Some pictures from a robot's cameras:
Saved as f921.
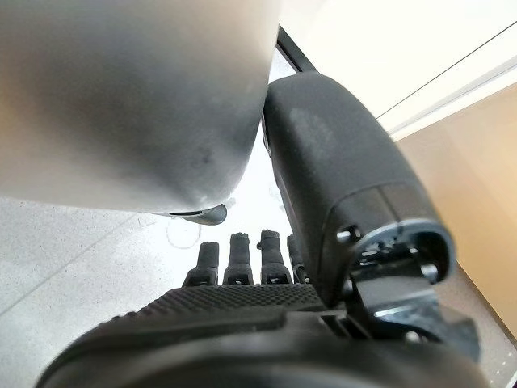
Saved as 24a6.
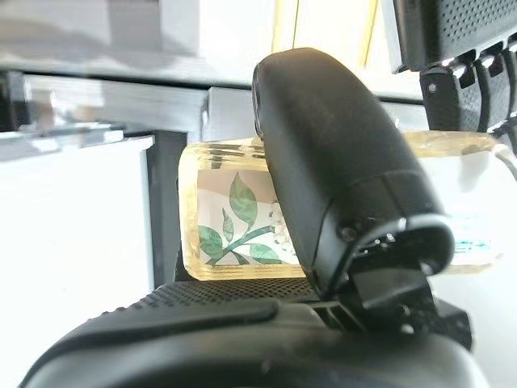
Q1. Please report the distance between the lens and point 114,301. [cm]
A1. I'd say 49.9cm.

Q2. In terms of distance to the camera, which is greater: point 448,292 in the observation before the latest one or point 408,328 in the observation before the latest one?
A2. That would be point 448,292 in the observation before the latest one.

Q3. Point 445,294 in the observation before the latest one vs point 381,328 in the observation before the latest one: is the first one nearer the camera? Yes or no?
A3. No

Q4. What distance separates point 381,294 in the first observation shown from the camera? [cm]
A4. Close to 4.8cm.

